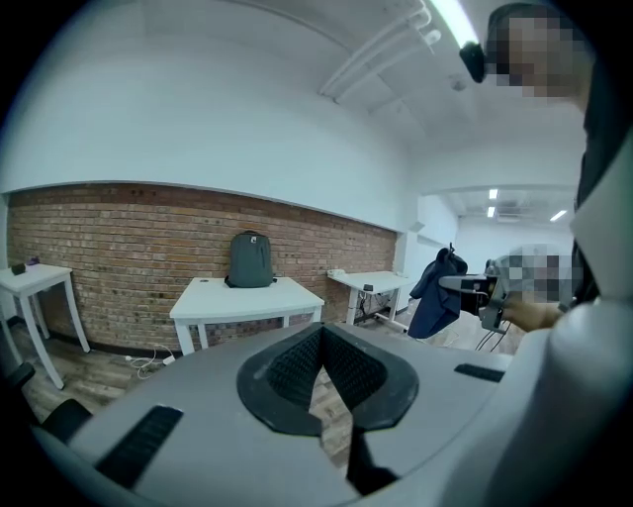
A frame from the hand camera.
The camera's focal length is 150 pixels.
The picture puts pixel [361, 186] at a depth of 1.55 m.
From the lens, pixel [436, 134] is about 1.68 m away.
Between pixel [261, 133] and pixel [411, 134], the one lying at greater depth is pixel [411, 134].
